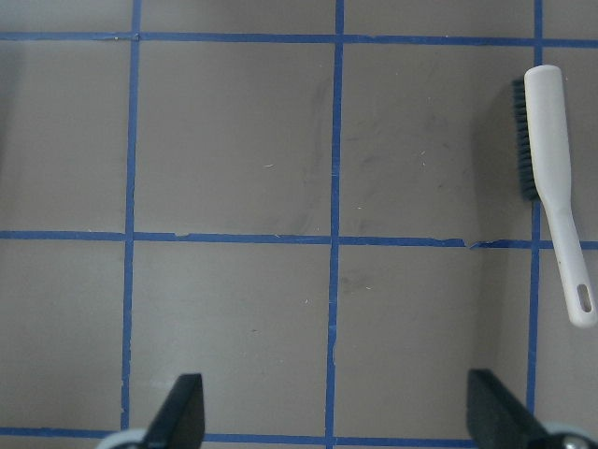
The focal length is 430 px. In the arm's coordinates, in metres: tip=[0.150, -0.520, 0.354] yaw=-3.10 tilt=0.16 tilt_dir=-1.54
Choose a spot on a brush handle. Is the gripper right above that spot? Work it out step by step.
Brush handle: pixel (577, 289)
Going straight down, the gripper lands at: (314, 292)
Error right in the image ~ 0.261 m
Error up in the image ~ 0.005 m
Image right, in the arm's axes = (cos(yaw), sin(yaw)) = (cos(-3.10), sin(-3.10)) = (-0.999, -0.042)
Image up, in the arm's axes = (-sin(yaw), cos(yaw)) = (0.042, -0.999)
Move = error right * image right + error up * image up = 0.261 * (-0.999, -0.042) + 0.005 * (0.042, -0.999) = (-0.261, -0.016) m
New position = tip + move = (0.150, -0.520) + (-0.261, -0.016) = (-0.111, -0.536) m
Length of the move = sqrt((-0.261)**2 + (-0.016)**2) = 0.261 m
Lined up (within 0.02 m)? 0.261 >= 0.02, so no
